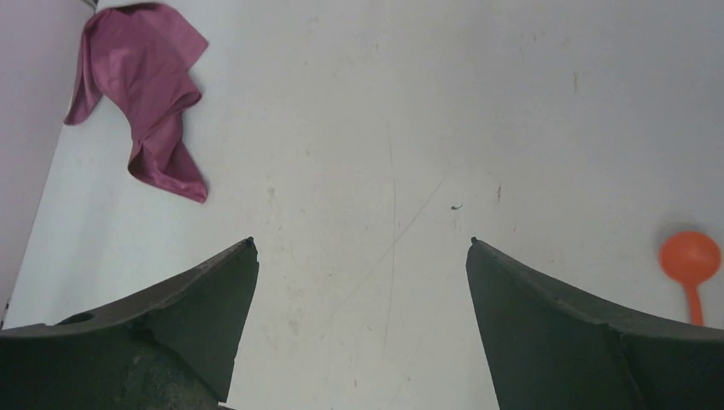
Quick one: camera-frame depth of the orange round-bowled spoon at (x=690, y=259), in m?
Looks like 0.305 m.

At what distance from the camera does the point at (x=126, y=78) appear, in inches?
The camera is 24.0 in from the point at (x=126, y=78).

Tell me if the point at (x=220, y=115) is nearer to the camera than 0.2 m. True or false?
false

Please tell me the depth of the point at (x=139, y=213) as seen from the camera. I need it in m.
I'd say 0.559 m.

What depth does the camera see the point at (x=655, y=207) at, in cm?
Around 33.0 cm.

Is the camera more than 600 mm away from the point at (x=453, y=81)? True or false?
false

